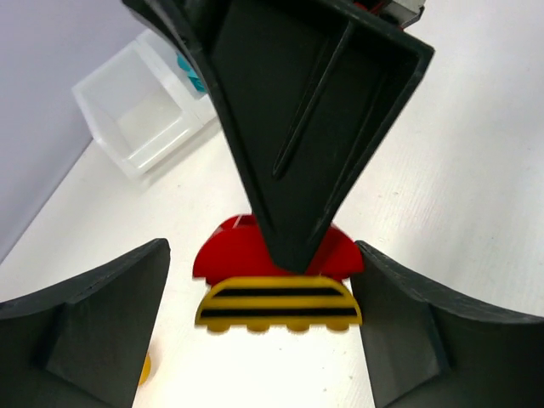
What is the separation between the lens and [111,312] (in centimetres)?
9.7

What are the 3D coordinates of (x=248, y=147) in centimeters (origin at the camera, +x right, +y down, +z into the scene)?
(-0.6, -1.8, 9.9)

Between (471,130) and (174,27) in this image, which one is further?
(471,130)

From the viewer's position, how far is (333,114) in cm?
9.7

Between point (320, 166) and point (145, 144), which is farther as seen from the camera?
point (145, 144)

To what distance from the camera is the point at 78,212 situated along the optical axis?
481 mm

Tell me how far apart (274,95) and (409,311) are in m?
0.069

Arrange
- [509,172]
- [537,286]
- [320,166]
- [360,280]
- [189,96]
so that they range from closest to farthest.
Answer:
[320,166], [360,280], [537,286], [509,172], [189,96]

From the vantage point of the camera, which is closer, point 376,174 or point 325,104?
point 325,104

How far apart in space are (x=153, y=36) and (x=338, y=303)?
19.66 inches

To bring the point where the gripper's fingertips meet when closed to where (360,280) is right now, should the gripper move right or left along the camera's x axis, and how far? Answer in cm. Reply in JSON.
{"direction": "right", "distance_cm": 4.1}

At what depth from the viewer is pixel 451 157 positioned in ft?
1.119

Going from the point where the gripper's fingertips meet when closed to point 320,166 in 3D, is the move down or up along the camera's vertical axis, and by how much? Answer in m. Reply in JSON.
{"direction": "up", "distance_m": 0.030}

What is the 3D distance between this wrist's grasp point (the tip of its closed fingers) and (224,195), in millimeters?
268

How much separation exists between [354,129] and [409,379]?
0.070 m

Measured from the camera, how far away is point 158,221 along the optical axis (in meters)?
0.426

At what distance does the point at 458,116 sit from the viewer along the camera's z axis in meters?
0.358

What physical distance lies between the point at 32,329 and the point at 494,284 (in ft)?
1.072

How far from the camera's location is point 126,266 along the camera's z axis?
10.8 centimetres

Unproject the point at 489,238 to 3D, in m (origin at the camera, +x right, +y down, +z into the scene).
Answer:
(0.200, 0.026, 0.299)

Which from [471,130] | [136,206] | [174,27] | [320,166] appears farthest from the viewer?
[136,206]

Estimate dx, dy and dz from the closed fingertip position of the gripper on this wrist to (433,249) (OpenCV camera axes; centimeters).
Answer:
(16.0, 2.1, 16.0)

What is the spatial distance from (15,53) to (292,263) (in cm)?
54.1

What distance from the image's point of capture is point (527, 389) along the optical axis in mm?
51

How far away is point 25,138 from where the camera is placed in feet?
1.611

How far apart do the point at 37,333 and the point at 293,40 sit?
93mm

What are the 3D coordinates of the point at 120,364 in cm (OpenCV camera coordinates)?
(-4.6, 4.8, 10.3)
